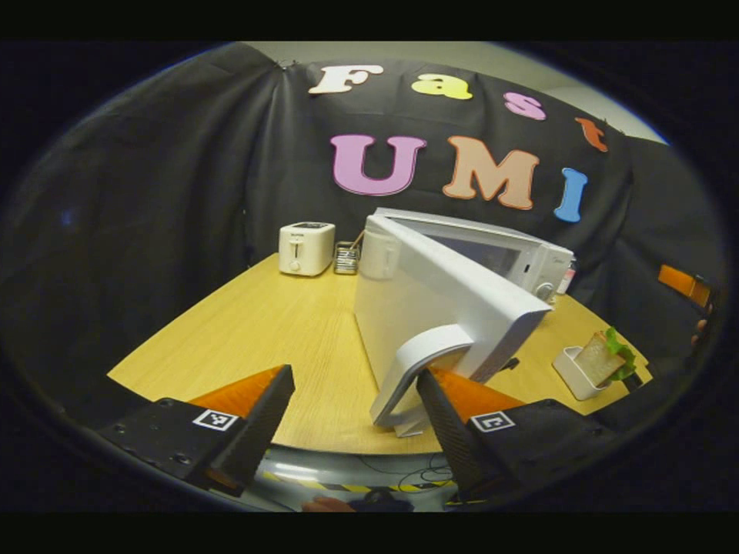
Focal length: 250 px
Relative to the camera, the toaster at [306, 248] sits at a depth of 0.592 meters.
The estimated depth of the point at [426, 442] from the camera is 0.197 meters.
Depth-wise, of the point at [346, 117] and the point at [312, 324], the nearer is the point at [312, 324].
